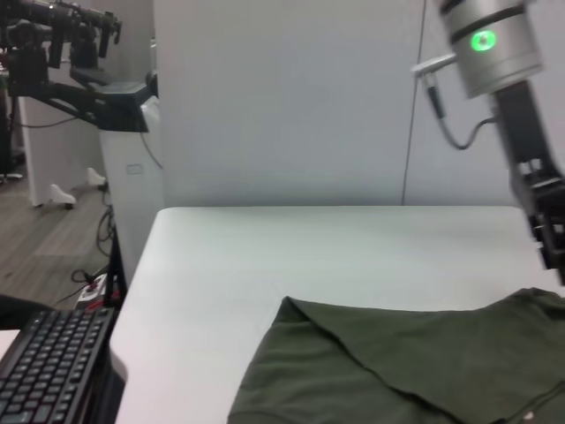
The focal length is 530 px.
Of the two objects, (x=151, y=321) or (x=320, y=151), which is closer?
(x=151, y=321)

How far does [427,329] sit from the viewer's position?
48.7 centimetres

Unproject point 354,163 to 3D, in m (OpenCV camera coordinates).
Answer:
(0.105, -0.080, 0.841)

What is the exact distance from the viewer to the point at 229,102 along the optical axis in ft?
2.585

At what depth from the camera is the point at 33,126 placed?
2.757 m

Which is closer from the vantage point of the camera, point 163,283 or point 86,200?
point 163,283

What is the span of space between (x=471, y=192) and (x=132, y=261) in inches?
46.71

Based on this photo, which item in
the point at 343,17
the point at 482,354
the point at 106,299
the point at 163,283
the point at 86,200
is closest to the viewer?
the point at 482,354

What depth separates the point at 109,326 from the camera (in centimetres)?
80.5

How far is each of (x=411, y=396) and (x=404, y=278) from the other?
207 mm

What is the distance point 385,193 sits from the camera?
0.863 meters

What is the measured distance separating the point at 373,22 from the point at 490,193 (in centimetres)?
33.7

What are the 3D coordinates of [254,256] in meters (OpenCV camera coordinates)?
(-0.040, 0.051, 0.645)

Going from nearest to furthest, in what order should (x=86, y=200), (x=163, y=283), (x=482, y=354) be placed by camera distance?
1. (x=482, y=354)
2. (x=163, y=283)
3. (x=86, y=200)

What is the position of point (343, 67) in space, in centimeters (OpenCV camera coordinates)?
(8.2, -21.5, 78.5)

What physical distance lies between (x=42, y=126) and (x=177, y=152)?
2.268m

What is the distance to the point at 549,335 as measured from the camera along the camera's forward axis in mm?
483

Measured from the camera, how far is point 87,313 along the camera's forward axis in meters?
0.839

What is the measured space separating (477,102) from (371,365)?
0.538m

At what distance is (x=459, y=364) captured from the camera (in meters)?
0.439

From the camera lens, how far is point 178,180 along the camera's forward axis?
2.706 feet

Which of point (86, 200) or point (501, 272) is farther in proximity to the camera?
point (86, 200)

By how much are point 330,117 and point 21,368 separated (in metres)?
0.549
